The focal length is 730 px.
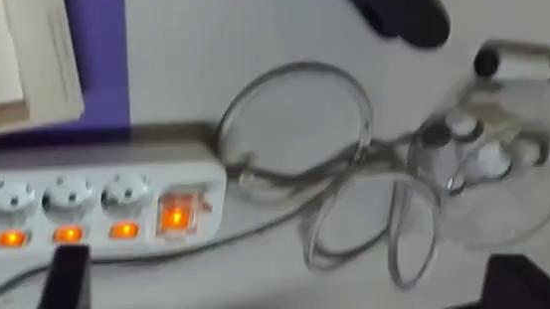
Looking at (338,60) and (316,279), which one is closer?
(338,60)

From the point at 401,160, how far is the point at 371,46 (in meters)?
0.116

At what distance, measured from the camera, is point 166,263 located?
0.609 m

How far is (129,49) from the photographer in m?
0.503

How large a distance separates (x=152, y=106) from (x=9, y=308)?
20.8 centimetres

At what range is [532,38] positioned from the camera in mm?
638

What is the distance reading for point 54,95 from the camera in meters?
0.481

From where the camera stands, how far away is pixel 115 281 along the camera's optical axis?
0.598 meters

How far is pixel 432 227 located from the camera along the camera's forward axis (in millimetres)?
705

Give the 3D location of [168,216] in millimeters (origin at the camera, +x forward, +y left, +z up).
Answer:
(536, 79, -46)

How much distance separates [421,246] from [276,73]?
0.254 m

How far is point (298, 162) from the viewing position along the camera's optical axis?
0.609m

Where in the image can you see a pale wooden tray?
(56, 41)

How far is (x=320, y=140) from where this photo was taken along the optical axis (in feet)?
1.995

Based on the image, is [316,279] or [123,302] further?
[316,279]

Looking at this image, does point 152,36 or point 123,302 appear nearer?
point 152,36

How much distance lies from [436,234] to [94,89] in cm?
35.9

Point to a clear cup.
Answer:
(548, 209)

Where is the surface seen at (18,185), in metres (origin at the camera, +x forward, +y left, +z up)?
(0.490, 0.179, -0.021)
